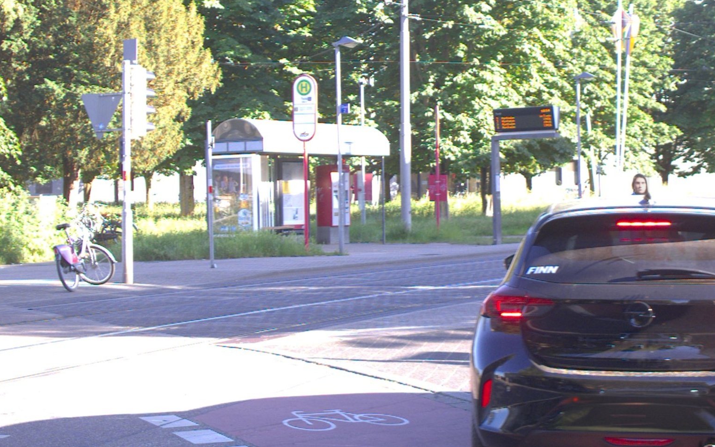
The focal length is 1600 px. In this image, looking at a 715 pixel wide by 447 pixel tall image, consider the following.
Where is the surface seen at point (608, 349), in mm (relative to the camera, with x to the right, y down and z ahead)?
(1122, 561, 7155)

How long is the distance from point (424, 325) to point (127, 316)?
388cm

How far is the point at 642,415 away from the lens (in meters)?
7.12

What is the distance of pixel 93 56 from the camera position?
4124cm

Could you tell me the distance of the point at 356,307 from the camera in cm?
2000

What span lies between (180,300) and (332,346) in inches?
273

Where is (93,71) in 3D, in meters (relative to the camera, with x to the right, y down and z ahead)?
(-6.74, -3.88, 40.71)

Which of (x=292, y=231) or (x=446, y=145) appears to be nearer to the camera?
(x=292, y=231)

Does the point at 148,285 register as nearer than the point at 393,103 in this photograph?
Yes

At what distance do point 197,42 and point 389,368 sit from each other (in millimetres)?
28782

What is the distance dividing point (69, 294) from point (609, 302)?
16210mm

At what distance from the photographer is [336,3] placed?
200 feet

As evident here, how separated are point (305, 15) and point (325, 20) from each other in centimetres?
79

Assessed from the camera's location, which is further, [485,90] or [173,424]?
[485,90]

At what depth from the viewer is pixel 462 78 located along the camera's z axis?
174ft

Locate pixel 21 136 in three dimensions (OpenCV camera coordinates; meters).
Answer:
(-8.26, -2.12, 39.18)

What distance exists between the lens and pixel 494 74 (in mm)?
51702

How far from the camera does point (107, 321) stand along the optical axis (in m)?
18.3

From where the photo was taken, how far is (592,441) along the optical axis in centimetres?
676

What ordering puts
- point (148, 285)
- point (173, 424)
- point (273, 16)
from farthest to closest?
point (273, 16), point (148, 285), point (173, 424)

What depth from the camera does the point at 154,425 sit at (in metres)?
10.3

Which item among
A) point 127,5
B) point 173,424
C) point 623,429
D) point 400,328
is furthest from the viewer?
point 127,5

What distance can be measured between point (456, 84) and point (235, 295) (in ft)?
104
